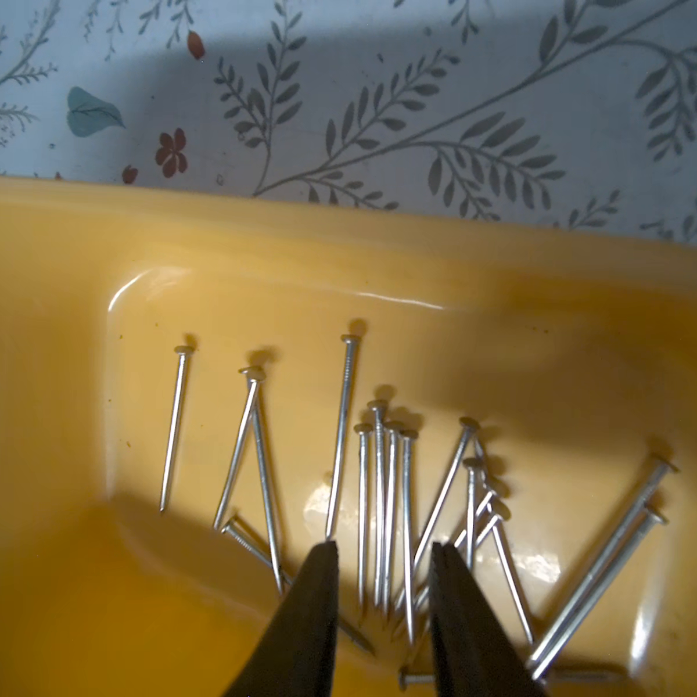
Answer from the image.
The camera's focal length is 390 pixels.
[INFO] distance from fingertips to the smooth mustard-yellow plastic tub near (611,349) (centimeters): 8.0
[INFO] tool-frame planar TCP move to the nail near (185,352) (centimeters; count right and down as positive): (-8.1, -1.5)
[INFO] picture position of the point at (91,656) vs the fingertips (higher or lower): lower
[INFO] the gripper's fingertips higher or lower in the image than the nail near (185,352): lower
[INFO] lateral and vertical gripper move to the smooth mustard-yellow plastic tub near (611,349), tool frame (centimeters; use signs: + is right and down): (6.1, -3.7)
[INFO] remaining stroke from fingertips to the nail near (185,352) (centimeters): 7.3
